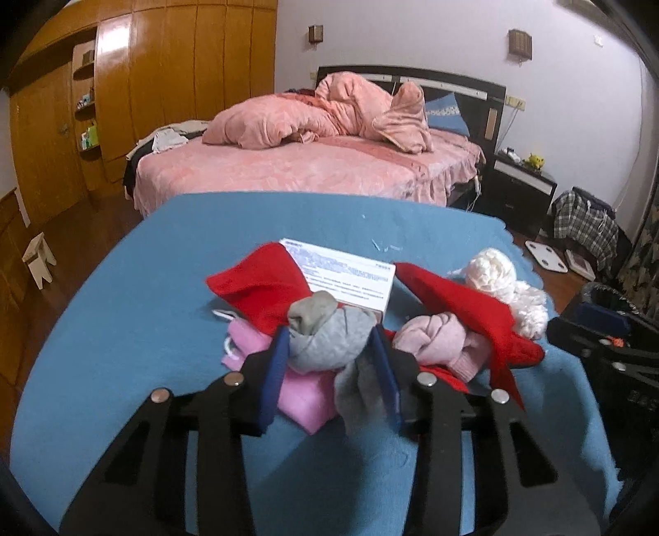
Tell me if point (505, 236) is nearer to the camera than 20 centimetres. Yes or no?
No
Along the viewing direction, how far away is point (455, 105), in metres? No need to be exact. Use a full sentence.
The estimated depth of point (455, 105) from the camera is 1.47 metres.
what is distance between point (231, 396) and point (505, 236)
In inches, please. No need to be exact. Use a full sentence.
The Euclidean distance from point (231, 396) to point (505, 236) measures 17 inches.
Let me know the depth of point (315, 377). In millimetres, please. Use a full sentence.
Point (315, 377) is at a depth of 139 millimetres.
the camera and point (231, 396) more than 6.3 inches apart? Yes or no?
No
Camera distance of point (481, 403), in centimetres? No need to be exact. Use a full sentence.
Point (481, 403) has a depth from the camera of 6 centimetres.
